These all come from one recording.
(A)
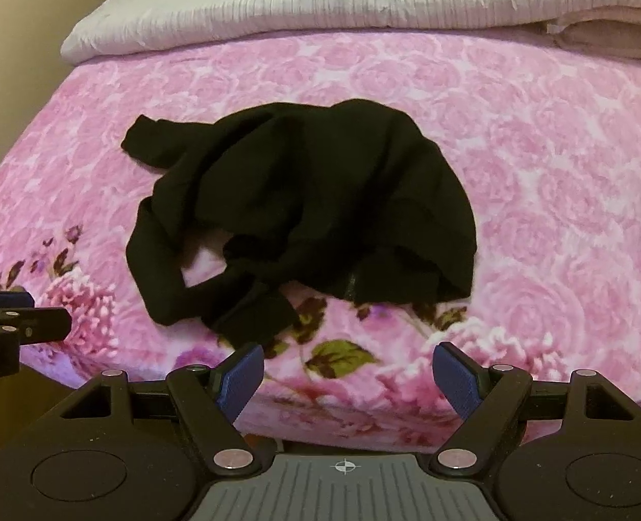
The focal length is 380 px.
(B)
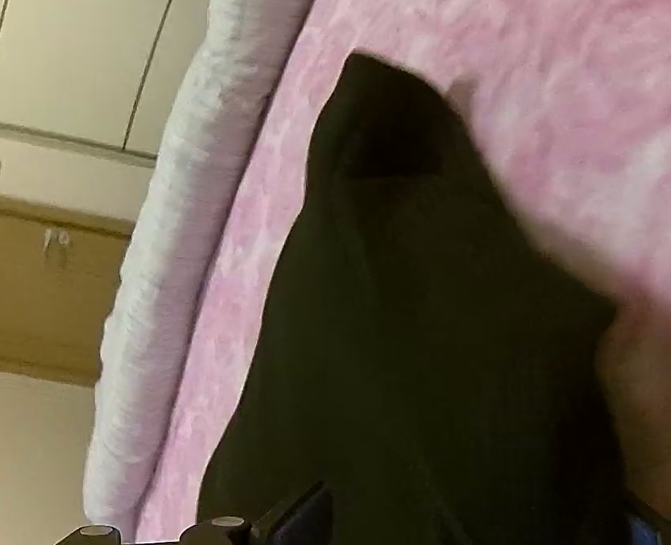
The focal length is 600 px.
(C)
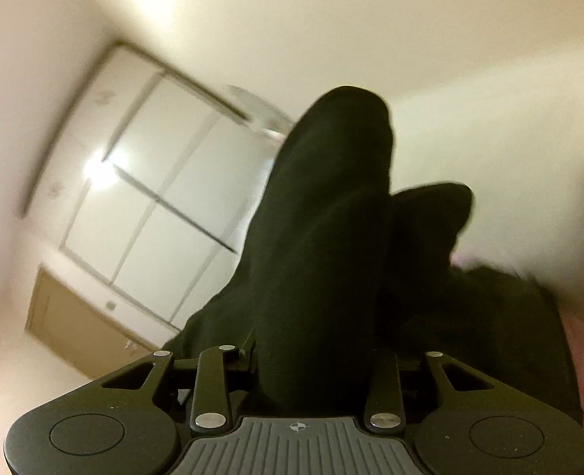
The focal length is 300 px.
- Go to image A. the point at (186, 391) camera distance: 83 millimetres
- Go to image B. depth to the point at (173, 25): 1941 millimetres
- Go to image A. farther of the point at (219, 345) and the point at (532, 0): the point at (532, 0)
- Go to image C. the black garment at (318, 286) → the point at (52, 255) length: 2866 millimetres
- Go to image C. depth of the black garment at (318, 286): 76 millimetres
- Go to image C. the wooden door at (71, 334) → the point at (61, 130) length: 1834 millimetres
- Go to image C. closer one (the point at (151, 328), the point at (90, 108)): the point at (90, 108)
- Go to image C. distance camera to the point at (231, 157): 2052 millimetres
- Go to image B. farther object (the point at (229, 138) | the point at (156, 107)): the point at (156, 107)
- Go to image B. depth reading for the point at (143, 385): 984 millimetres
